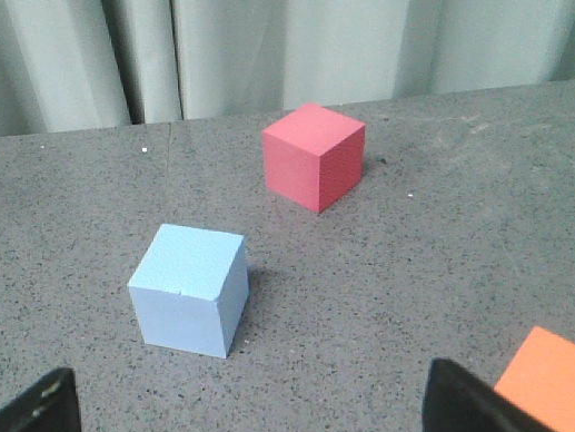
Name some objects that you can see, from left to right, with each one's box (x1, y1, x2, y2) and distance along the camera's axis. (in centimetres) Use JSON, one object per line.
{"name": "light blue cube", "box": [128, 224, 249, 359], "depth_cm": 33.3}
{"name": "red cube", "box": [262, 104, 365, 213], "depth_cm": 43.0}

